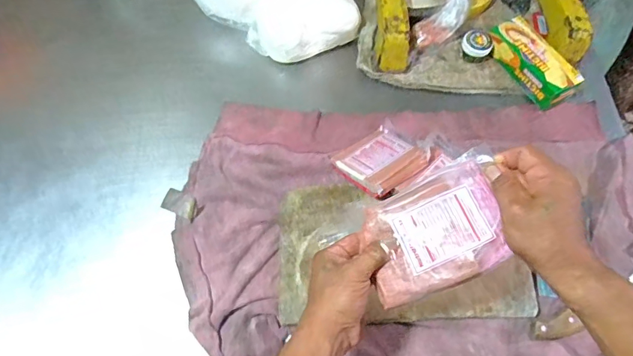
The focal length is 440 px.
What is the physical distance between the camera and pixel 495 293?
577 mm

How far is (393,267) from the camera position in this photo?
1.455 ft

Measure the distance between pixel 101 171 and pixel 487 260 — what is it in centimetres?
55.5

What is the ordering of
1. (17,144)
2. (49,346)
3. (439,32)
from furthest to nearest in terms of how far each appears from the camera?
(439,32), (17,144), (49,346)

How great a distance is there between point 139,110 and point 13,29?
0.30 m

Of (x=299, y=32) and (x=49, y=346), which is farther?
(x=299, y=32)

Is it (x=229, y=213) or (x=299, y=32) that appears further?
(x=299, y=32)

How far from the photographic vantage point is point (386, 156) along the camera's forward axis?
0.63m

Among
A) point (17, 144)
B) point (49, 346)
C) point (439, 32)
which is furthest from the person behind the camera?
point (439, 32)

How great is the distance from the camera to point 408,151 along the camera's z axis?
0.63 metres

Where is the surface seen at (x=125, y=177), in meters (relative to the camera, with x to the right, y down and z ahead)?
(-0.288, -0.001, 0.661)

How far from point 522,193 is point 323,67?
0.46 m

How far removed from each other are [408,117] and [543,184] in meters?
0.35

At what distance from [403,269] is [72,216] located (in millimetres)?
478

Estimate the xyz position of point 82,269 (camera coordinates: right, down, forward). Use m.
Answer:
(-0.325, 0.126, 0.609)

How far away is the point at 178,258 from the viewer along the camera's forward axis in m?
0.61

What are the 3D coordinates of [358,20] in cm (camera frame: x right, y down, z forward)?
(7.0, -26.5, 73.7)

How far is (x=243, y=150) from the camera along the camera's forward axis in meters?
0.67

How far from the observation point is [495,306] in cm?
57.5

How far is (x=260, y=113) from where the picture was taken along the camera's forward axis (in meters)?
0.71

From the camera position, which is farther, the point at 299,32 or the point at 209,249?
the point at 299,32

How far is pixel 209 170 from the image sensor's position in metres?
0.67

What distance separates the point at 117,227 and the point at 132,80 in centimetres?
25.7
